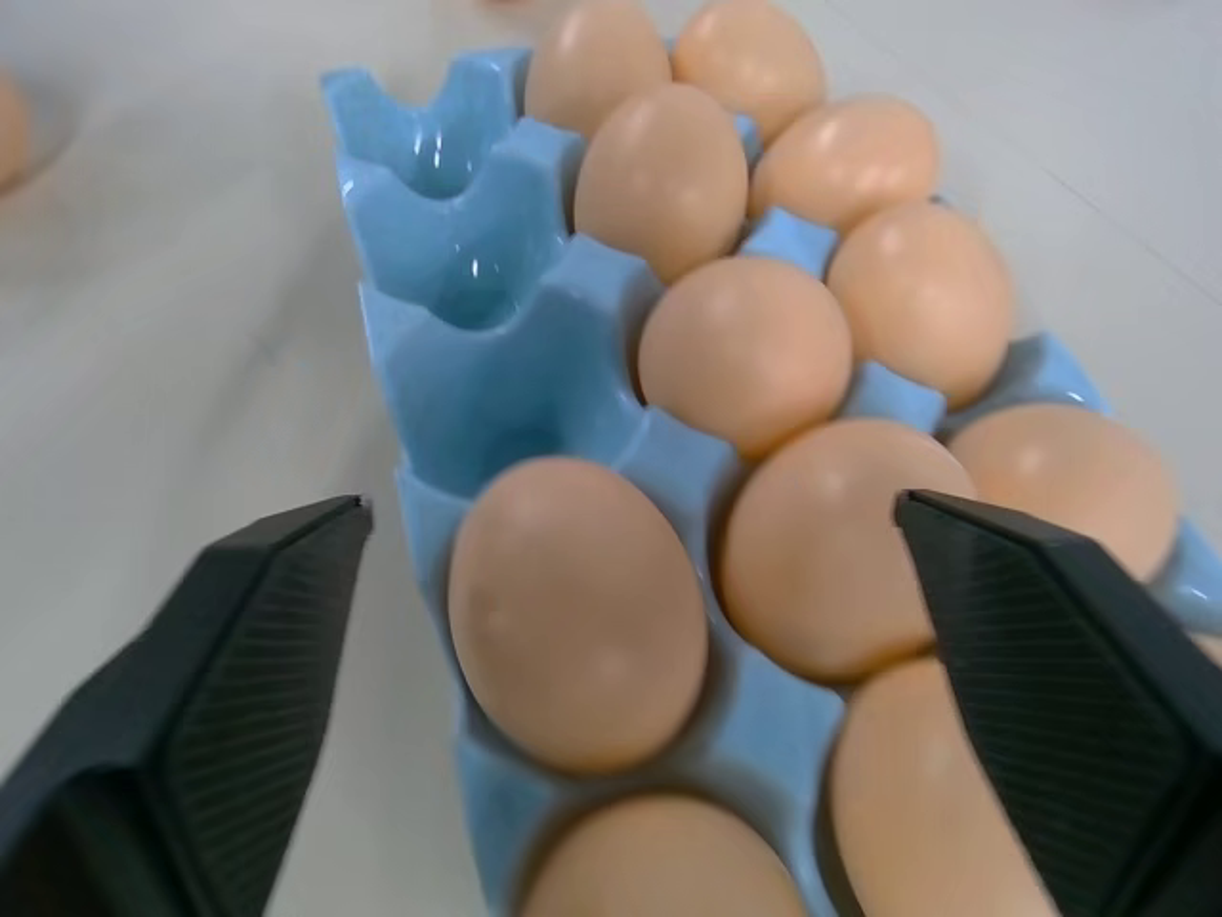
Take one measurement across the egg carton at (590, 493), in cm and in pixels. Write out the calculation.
True size ≈ 6.0 cm
Edge pixels: (406, 532), (741, 463)
Apparent size = sqrt((741 - 406)^2 + (532 - 463)^2) = 342 px
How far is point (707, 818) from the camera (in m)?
0.103
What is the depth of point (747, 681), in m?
0.115
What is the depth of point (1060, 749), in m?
0.068
